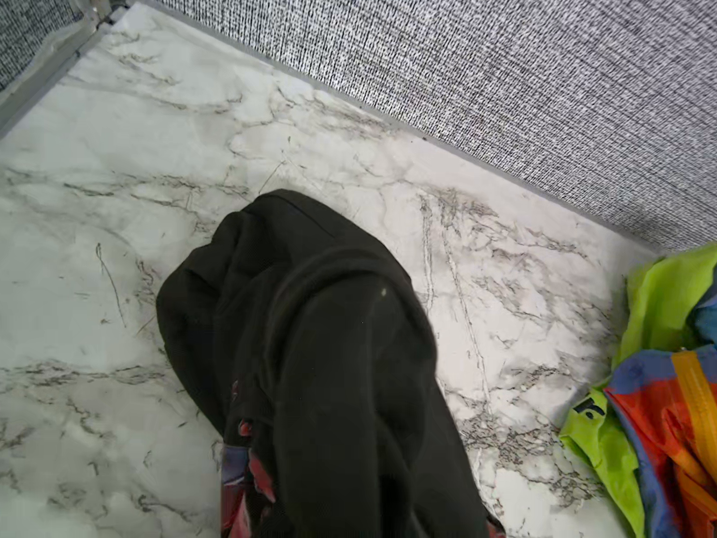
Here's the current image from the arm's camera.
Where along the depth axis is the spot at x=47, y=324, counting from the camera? 18.4 centimeters
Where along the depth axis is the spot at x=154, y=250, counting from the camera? 22.1 centimeters
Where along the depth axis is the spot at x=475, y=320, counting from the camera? 29.6 centimeters
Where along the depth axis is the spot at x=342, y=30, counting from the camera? 34.0 centimeters
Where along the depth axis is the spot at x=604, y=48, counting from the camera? 31.8 centimeters
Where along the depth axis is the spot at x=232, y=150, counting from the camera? 27.6 centimeters
